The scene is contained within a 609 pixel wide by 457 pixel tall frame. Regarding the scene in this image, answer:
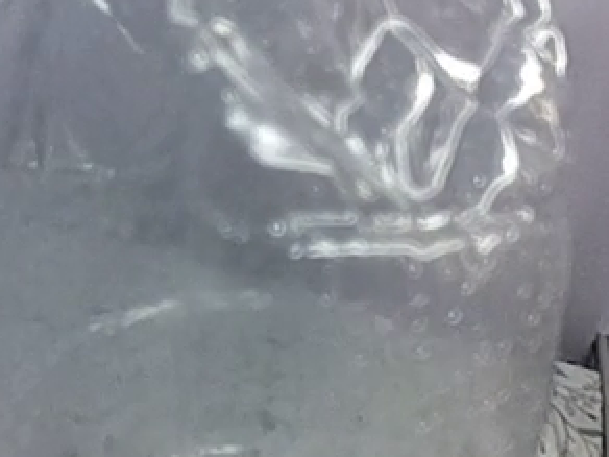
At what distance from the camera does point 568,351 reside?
741 mm

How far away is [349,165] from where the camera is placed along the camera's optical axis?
0.184 ft

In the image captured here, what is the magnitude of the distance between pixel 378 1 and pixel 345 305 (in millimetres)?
26

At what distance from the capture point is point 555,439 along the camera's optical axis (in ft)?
1.782

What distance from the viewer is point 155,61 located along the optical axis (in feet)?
0.180

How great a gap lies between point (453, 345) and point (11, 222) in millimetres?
39

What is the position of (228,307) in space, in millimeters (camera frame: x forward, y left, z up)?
(56, 6, -6)

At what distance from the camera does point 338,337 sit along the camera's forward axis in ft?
0.186

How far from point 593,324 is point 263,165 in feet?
2.449

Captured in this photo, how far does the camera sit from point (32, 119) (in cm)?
5.7

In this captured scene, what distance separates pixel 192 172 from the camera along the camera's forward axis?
5.5 centimetres

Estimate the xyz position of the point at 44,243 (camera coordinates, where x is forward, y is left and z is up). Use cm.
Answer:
(5.7, 2.2, -0.1)

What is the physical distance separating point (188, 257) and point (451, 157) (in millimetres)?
23

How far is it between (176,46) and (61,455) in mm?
35

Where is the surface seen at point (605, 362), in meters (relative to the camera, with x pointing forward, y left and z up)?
(0.672, -0.305, -0.139)

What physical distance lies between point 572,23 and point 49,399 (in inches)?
26.20

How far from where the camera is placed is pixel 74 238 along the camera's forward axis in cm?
5.6

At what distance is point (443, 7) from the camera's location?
61 millimetres
